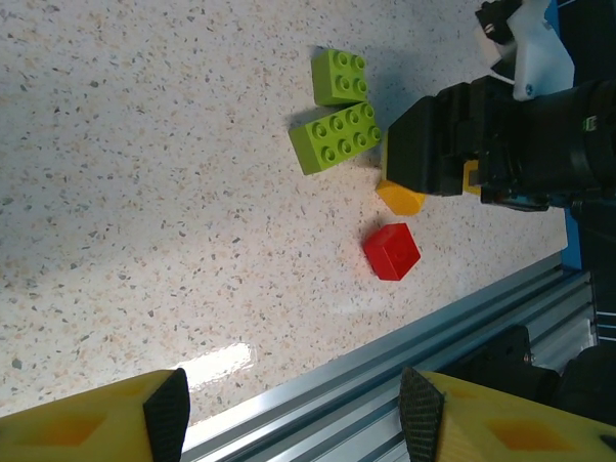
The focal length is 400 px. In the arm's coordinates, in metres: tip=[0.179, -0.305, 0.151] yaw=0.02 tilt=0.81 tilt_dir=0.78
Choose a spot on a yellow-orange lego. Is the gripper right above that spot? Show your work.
Yellow-orange lego: pixel (401, 198)
Where the gripper would land: (131, 321)
Offset right in the picture ≈ 0.190 m
Offset up in the picture ≈ 0.080 m
Picture right, in the arm's axes = (cos(yaw), sin(yaw)) = (cos(0.02), sin(0.02)) = (1.000, 0.020)
Picture up, in the arm's axes = (-sin(yaw), cos(yaw)) = (-0.020, 1.000)
Move = offset right * picture right + offset up * picture up = 0.190 * (1.000, 0.020) + 0.080 * (-0.020, 1.000) = (0.188, 0.084) m
Goal = tip + move = (0.179, -0.305) + (0.188, 0.084) = (0.367, -0.221) m
Distance to move = sqrt(0.188^2 + 0.084^2) = 0.206 m
Lined up (within 0.02 m)? 0.206 >= 0.02, so no
